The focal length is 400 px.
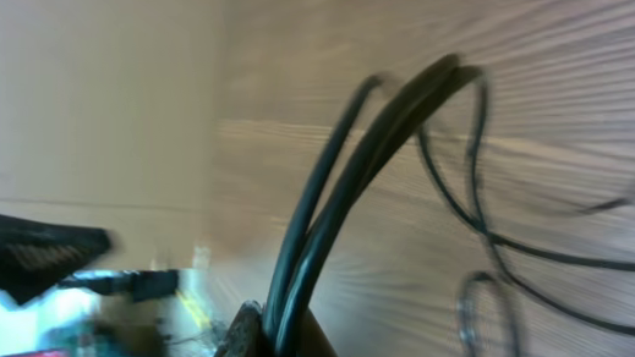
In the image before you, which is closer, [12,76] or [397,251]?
[397,251]

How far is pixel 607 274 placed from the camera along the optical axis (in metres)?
0.305

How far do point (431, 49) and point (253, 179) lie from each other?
426 millimetres

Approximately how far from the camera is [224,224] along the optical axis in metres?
0.861

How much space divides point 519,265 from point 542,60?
0.178 metres

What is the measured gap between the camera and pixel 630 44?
306 mm

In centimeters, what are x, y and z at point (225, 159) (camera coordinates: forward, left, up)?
(88.0, 20.7, 4.3)

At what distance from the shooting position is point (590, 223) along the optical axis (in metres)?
0.316

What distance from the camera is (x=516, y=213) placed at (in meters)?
0.360

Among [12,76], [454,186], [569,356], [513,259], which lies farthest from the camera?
[12,76]

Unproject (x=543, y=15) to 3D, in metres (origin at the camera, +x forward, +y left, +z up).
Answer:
(0.356, -0.195, 0.141)

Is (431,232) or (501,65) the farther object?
(431,232)

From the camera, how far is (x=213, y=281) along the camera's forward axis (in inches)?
35.03

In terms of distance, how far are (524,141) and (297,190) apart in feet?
1.155

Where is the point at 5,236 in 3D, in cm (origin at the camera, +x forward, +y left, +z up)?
(19.0, 16.0, -3.0)

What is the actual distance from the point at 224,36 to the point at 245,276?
570 millimetres

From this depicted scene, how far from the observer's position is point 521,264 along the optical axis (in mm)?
354

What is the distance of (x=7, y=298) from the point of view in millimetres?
209

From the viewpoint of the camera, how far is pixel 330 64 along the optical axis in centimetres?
59.4

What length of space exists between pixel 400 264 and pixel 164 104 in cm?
67.2

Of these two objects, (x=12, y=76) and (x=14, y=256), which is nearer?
(x=14, y=256)

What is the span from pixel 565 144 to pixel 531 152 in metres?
0.027

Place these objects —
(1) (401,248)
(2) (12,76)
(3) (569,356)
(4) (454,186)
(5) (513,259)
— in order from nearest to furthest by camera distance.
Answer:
(3) (569,356), (5) (513,259), (4) (454,186), (1) (401,248), (2) (12,76)
